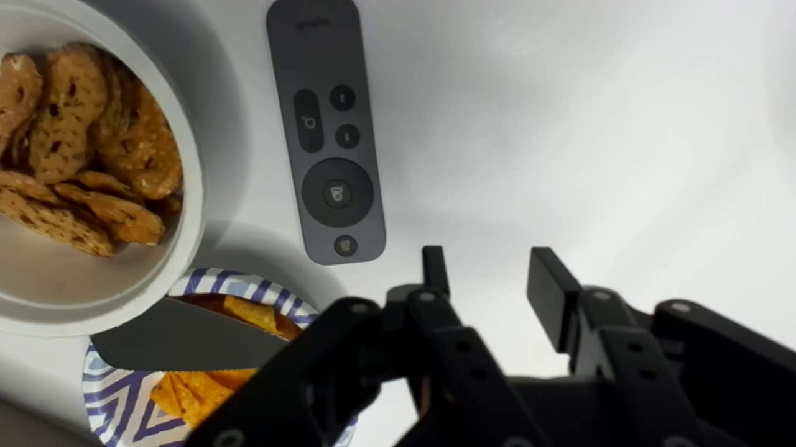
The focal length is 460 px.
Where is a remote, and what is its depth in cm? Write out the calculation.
Location: (326, 136)
Edge pixels: (285, 135), (373, 124)
Span in pixels = √((373 − 285)² + (135 − 124)²) = 89 px
True span ≈ 4.7 cm
Depth = focal length × true span / span in pixels = 460 × 4.7 / 89 = 24.3 cm
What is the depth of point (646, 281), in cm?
27.6
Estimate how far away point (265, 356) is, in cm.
24.2
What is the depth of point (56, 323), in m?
0.21
